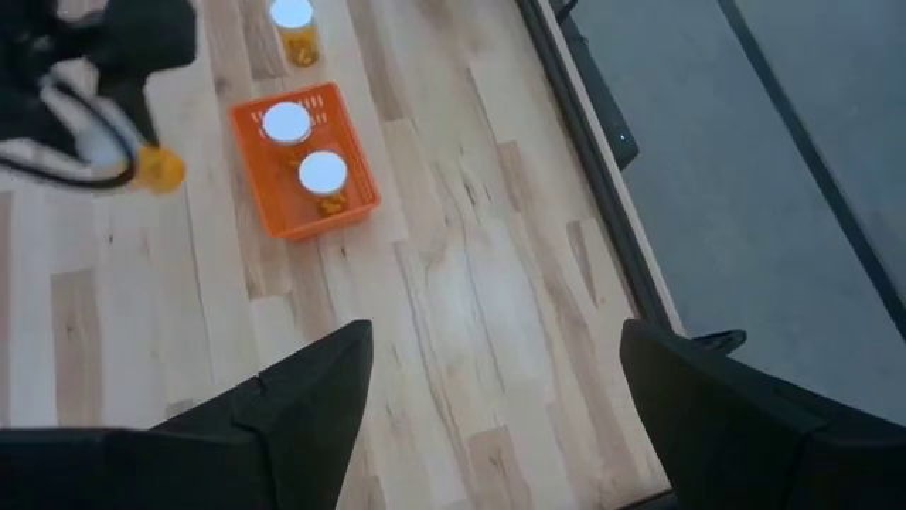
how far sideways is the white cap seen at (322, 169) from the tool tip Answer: 5.4 inches to the left to line up with the white cap seen at (322, 169).
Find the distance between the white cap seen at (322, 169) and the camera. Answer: Approximately 17.4 inches.
